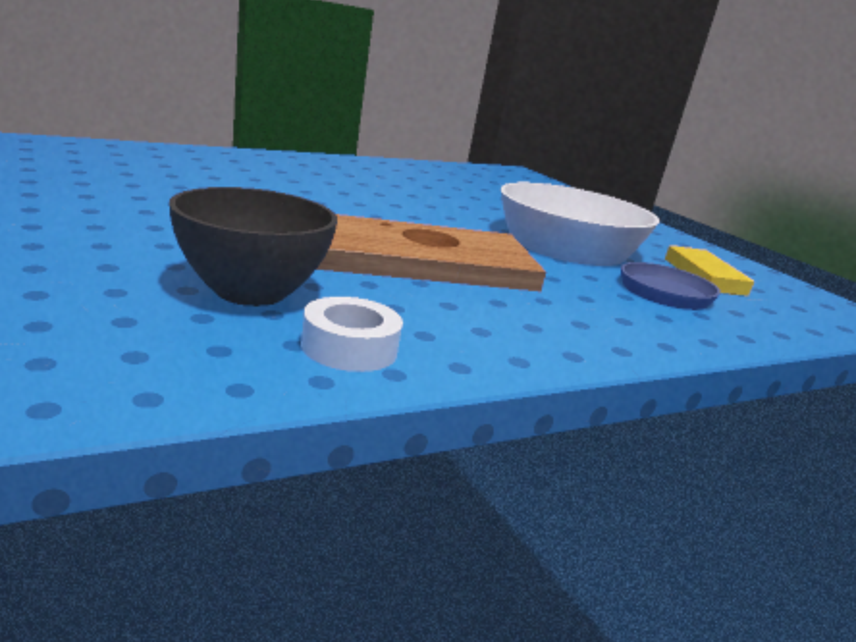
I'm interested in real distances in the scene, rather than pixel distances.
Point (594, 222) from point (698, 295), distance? 101 mm
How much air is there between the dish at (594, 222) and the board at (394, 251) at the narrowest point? 19 mm
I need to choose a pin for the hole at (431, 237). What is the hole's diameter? 46 mm
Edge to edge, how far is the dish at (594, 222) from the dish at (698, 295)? 16 mm
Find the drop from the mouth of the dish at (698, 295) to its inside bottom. 9 mm
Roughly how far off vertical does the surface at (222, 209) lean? 14 degrees
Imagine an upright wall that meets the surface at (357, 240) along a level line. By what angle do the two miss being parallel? 90 degrees
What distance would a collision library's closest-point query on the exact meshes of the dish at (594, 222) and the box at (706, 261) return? 31 mm
